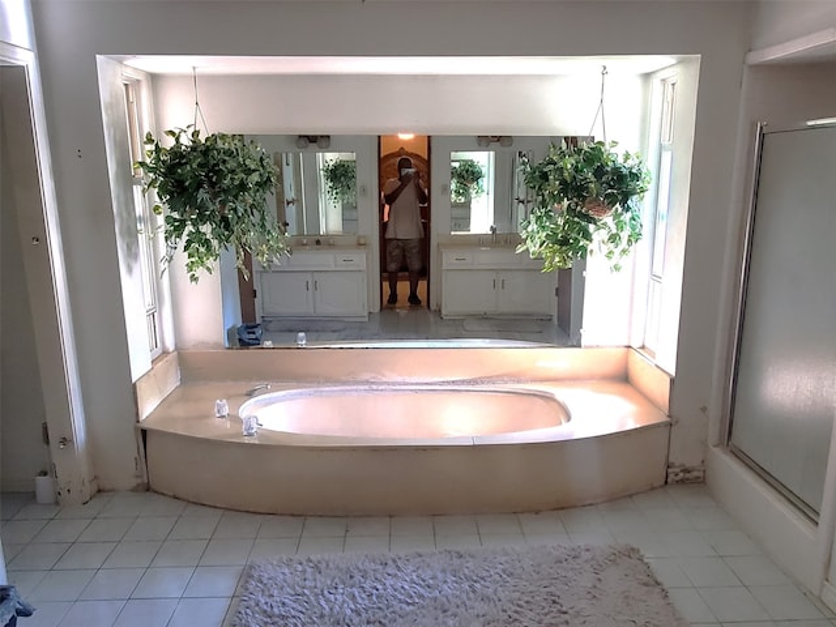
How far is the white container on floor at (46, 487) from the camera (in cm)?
292.5
